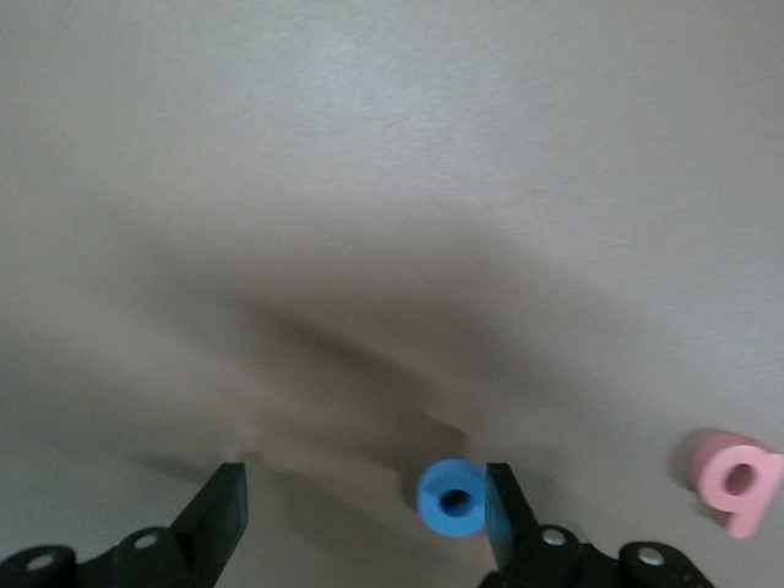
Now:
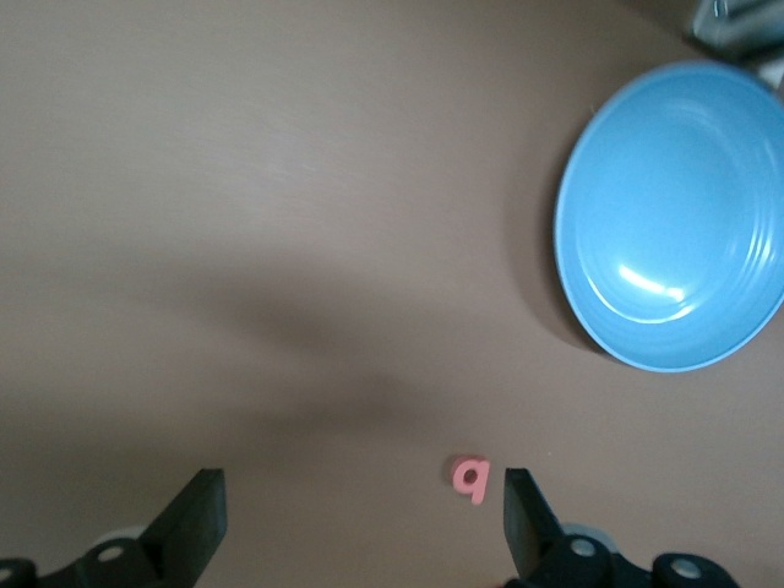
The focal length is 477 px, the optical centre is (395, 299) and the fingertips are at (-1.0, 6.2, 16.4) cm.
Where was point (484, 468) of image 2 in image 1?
[774, 466]
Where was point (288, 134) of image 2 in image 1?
out of view
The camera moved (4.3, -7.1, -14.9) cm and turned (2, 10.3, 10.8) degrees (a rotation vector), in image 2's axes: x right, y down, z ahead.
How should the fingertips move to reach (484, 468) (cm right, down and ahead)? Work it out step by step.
Match in image 1: (774, 466)
Lens distortion: small
Without the rotation = (774, 466) rotated by (-2, -10.3, -10.8) degrees = (676, 405)
Shift in x = 676 − 484 = 192 px
Pixels from centre = 676 − 395 = 281 px
Depth = (focal length × move right − pixels from centre × move ahead) ÷ shift = (477 × 4.3 − 281 × (-14.9)) ÷ 192 = (2051.1 − (-4186.9)) ÷ 192 = 6238 ÷ 192 = 32.5 cm
Right of the camera = (x − centre x) × depth ÷ focal length = (484 − 395) × 32.5 ÷ 477 = 6.1 cm
Down from the camera = (y − centre y) × depth ÷ focal length = (468 − 299) × 32.5 ÷ 477 = 11.5 cm
Offset = (right, down, depth) − fingertips = (6.1, 11.5, 32.5) − (-1.0, 6.2, 16.4) = (7.1, 5.3, 16.1) cm
Between the fingers? no
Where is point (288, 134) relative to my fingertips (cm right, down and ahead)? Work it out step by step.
Match in image 1: out of view, so can't triangulate
Depth by eye ≈ 27.2 cm
Right of the camera = (x − centre x) × depth ÷ focal length = (288 − 395) × 27.2 ÷ 477 = -6.1 cm
Down from the camera = (y − centre y) × depth ÷ focal length = (134 − 299) × 27.2 ÷ 477 = -9.4 cm
Offset = (right, down, depth) − fingertips = (-6.1, -9.4, 27.2) − (-1.0, 6.2, 16.4) = (-5.1, -15.6, 10.8) cm
Between the fingers? no
